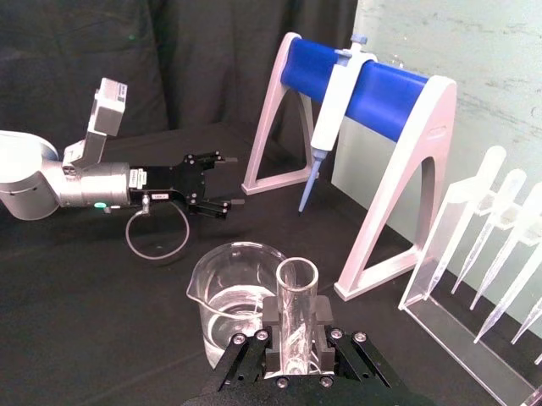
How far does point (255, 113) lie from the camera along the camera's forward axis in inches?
36.79

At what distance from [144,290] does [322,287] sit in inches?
9.32

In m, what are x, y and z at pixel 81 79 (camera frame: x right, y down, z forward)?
(-0.397, -0.263, 0.695)

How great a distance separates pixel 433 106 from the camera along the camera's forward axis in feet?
1.042

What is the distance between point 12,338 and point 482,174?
0.522m

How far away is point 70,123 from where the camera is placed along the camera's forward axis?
73.6 centimetres

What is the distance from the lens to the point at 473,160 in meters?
0.695

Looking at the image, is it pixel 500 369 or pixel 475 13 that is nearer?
pixel 500 369

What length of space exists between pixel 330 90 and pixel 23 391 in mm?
456

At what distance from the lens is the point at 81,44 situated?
26.02 inches

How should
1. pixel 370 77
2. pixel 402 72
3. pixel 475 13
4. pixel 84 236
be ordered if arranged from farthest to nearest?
pixel 475 13, pixel 84 236, pixel 370 77, pixel 402 72

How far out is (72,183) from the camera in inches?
15.53

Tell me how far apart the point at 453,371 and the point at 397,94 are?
0.311 meters

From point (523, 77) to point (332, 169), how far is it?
1.747ft

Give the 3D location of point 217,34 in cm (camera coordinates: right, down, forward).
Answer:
(-12.4, -39.8, 77.7)

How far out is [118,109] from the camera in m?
0.319

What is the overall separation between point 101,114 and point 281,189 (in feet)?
1.263

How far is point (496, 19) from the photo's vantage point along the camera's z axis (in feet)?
1.972

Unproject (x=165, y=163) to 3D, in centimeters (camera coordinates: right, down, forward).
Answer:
(-22.6, -8.7, 72.0)

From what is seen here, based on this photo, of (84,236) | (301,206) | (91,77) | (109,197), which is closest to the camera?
(109,197)

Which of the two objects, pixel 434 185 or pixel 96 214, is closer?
pixel 434 185

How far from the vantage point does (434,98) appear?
0.316 meters

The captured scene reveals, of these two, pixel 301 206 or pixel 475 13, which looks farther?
pixel 475 13
